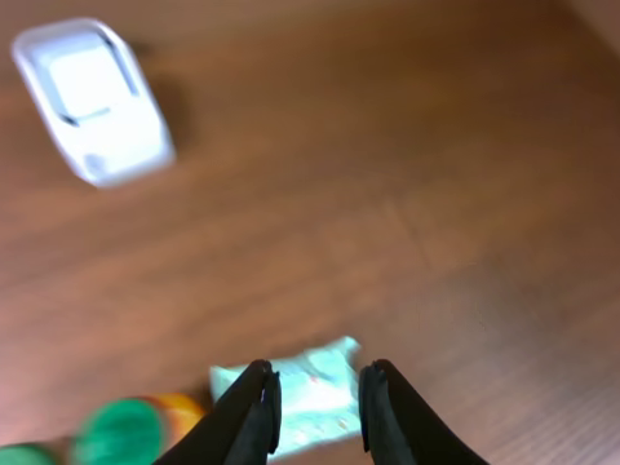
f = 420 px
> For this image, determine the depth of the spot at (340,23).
0.577 meters
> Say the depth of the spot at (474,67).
0.576 meters
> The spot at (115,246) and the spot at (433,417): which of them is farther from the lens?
the spot at (115,246)
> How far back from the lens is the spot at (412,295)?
0.425 meters
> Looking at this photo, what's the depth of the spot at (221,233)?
0.429 meters
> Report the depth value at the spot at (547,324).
0.429 meters
